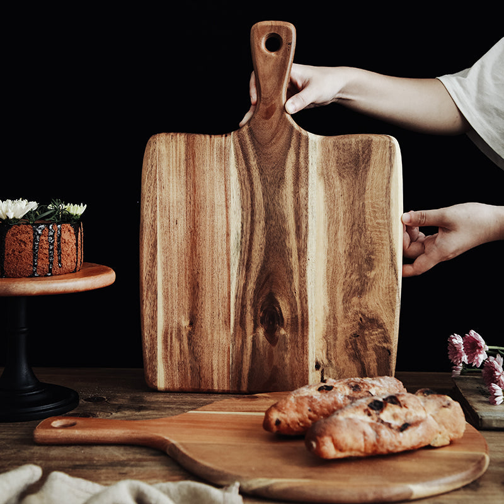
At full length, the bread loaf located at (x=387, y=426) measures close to 0.17 m.
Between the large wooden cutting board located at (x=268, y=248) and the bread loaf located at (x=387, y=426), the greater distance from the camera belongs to the large wooden cutting board.
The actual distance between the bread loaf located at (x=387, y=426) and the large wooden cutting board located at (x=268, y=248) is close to 0.35 m.
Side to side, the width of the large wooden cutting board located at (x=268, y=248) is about 0.35 m.
